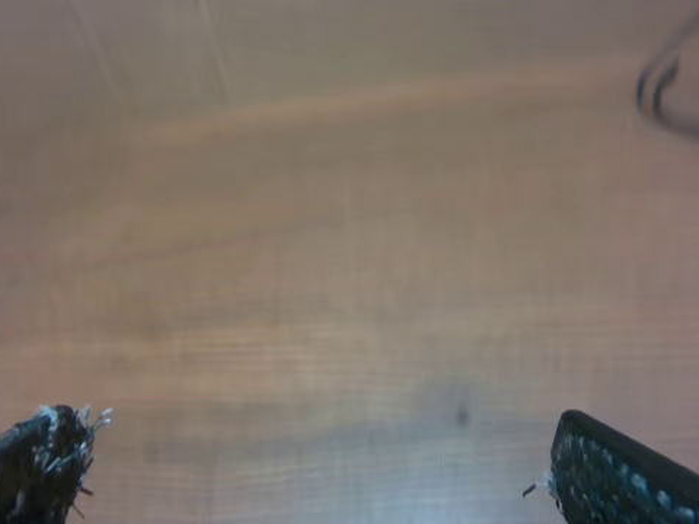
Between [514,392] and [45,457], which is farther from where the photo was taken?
[514,392]

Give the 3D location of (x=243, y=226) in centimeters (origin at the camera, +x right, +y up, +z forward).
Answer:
(-8.9, 3.0, 39.5)

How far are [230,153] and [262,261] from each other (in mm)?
188

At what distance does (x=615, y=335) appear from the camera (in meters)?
0.27

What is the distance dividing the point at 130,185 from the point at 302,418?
336 millimetres

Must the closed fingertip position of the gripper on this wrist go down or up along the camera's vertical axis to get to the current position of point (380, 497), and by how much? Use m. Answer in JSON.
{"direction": "down", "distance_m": 0.076}

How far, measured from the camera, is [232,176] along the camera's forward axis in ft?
1.50

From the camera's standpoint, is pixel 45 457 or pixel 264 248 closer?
pixel 45 457

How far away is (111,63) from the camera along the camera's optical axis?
56.3 centimetres

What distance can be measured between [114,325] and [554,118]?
0.43m

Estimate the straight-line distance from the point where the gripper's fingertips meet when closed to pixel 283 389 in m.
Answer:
0.19

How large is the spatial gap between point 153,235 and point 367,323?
219 millimetres

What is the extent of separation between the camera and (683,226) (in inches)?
12.99

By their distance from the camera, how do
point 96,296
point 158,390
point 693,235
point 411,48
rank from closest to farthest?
1. point 158,390
2. point 693,235
3. point 96,296
4. point 411,48

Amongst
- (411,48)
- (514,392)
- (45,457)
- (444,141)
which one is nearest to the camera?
(45,457)

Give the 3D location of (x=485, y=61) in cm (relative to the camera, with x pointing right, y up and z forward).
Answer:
(15.9, 23.5, 55.9)

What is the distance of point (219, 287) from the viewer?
34.3cm

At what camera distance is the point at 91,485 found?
0.796 ft

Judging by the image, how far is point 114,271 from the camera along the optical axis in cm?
37.2

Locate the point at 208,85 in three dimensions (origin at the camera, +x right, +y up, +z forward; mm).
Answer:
(-176, 222, 580)

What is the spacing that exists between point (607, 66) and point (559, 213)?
27.6cm

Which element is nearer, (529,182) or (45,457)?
(45,457)

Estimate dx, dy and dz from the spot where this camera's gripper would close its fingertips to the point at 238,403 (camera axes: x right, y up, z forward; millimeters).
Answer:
(-59, -47, 174)

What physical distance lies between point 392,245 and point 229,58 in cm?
35.7

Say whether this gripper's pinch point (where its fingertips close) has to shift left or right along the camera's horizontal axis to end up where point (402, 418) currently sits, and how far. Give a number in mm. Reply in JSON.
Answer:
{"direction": "right", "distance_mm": 33}

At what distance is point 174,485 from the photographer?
0.24 meters

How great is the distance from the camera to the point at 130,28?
21.12 inches
